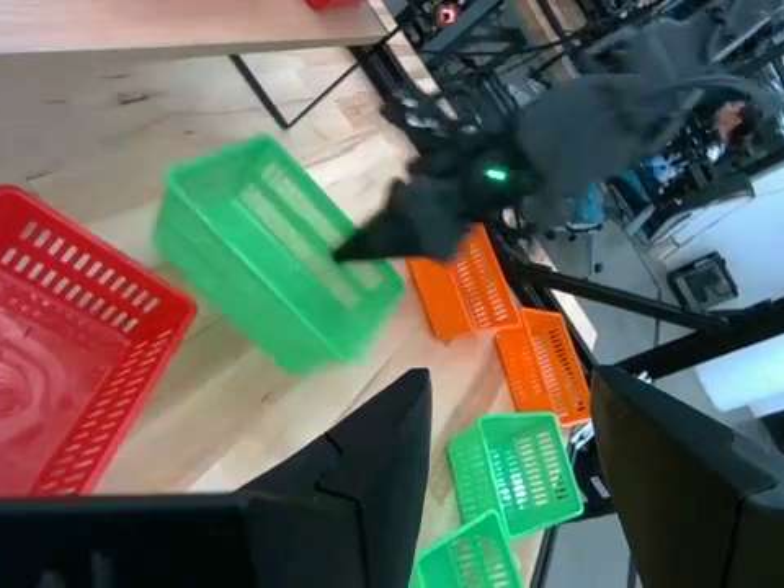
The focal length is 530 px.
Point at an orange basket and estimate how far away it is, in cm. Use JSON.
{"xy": [534, 348], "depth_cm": 72.6}
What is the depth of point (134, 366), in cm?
30.5
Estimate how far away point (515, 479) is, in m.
0.594
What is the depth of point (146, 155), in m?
0.403
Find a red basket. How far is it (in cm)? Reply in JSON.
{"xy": [59, 320], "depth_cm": 30.9}
